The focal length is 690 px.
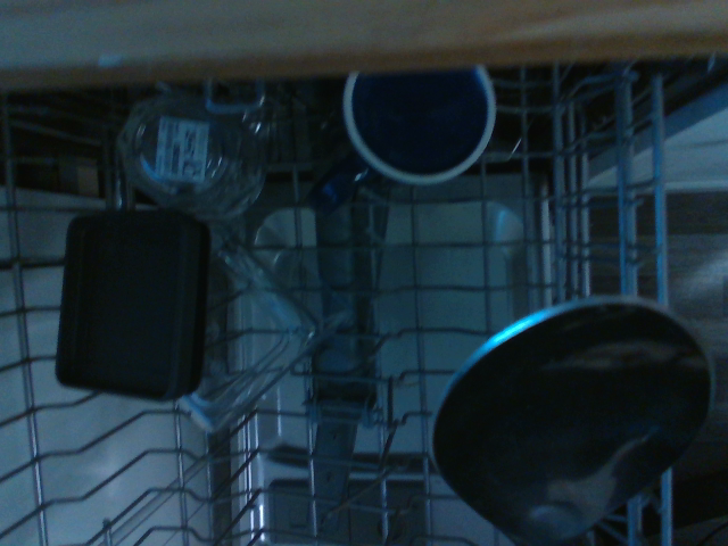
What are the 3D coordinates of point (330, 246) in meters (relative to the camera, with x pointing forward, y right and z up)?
(0.494, -0.024, 0.020)

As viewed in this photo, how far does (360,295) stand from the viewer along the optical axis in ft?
1.625

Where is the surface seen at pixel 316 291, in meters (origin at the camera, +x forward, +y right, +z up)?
(0.497, -0.034, -0.012)

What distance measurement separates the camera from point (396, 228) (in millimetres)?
534

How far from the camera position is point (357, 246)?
49.4 centimetres

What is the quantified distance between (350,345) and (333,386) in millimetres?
37

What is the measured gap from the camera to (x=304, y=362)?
1.665 ft

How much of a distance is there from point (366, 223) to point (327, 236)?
30 millimetres

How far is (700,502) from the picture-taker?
1.002 metres

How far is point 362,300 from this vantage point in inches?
19.54

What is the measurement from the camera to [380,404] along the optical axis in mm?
502

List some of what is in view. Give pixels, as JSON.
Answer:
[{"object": "dark box-shaped container", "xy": [134, 305]}]

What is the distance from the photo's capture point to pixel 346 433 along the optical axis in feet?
1.700
